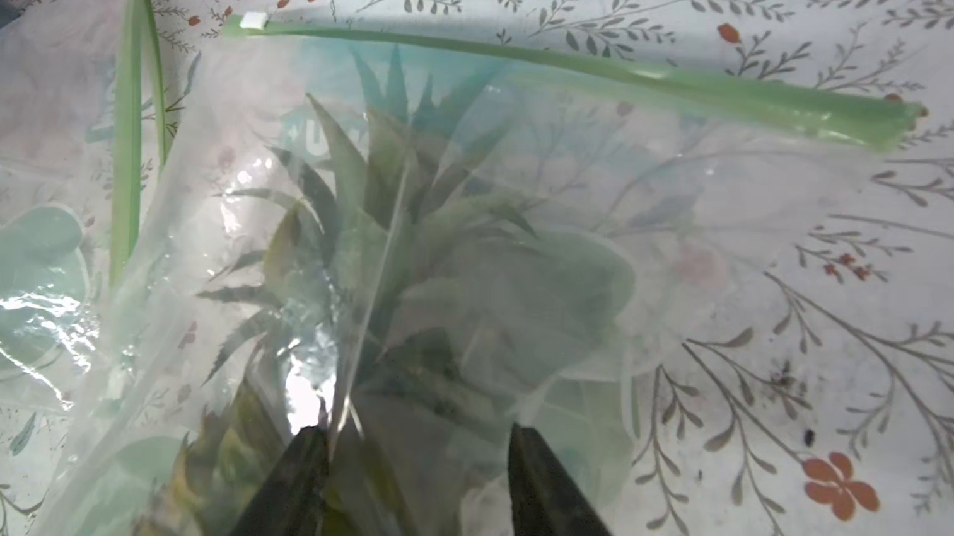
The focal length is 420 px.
Query: fingertips to the green zipper strip at pixel column 854, row 119, forward component along the approach axis only, in cm? Roughly is fine.
Result: 9 cm
Query: Left or right of the gripper: the green zipper strip at pixel column 854, row 119?
Result: right
